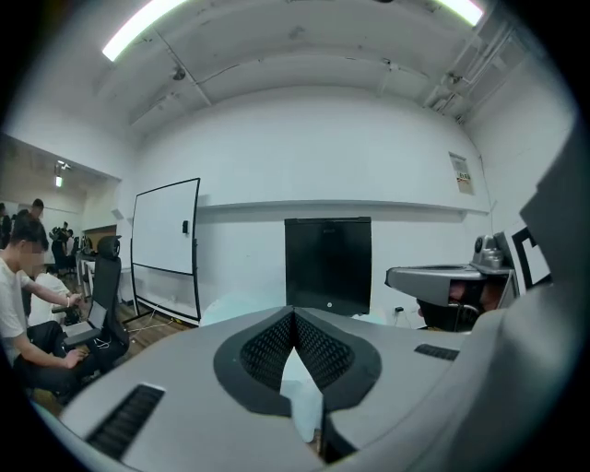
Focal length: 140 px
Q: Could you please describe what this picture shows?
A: A fisheye view from a gripper shows a white-walled room with a whiteboard on a stand, a large black panel against the far wall, and people seated and standing on the left.
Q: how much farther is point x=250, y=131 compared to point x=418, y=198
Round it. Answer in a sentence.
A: That's about 7 inches.
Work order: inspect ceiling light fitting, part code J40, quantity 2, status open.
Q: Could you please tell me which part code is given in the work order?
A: Part code J40
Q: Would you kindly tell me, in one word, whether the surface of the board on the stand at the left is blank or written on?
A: Blank
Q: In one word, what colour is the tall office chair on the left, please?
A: Black
